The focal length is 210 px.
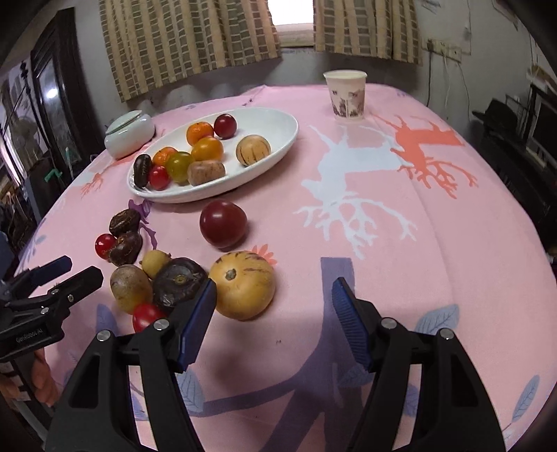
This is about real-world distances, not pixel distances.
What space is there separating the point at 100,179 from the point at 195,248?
367mm

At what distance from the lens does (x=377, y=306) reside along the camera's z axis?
125 millimetres

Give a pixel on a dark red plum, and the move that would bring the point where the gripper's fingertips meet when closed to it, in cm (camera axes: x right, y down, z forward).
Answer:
[223, 223], offset (-4.2, -3.9, 3.3)

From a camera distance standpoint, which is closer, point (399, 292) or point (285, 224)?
point (399, 292)

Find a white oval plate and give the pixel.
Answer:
(279,146)

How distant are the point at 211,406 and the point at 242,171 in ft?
0.629

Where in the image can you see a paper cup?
(345, 89)

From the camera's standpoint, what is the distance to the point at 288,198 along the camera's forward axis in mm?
210

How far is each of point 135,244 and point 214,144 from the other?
0.154 m

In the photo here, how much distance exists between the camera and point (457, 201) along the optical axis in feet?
0.526

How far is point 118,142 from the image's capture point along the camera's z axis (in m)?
0.365

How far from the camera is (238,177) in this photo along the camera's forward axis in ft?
0.644

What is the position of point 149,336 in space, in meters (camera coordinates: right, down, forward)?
(-0.048, 0.042, 0.063)

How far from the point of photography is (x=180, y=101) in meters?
0.930

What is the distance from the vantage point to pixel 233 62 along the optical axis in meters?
0.701

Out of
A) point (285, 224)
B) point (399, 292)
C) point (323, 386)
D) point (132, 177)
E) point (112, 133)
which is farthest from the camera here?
point (112, 133)

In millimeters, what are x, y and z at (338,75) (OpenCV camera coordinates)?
(108, -261, 289)

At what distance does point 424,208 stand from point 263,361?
18.6cm

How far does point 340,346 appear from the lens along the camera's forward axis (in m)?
0.114

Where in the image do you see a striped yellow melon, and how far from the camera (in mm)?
(243, 284), 121 mm

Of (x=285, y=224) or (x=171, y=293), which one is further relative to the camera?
(x=285, y=224)
